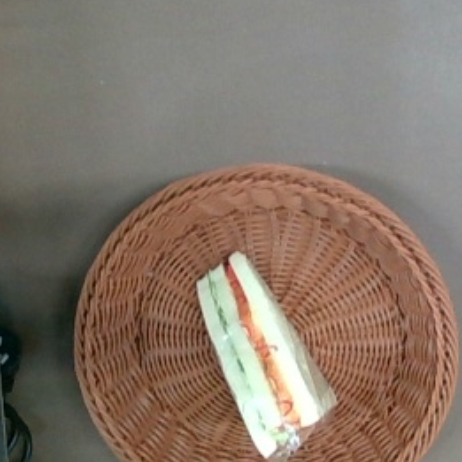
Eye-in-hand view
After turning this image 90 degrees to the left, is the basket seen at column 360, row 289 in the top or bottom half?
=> top
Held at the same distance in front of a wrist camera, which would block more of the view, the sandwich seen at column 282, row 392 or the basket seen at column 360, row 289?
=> the basket
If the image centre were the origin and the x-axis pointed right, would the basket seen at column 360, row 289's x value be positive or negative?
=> positive
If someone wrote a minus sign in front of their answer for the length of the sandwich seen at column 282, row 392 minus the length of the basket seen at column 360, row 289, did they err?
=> no
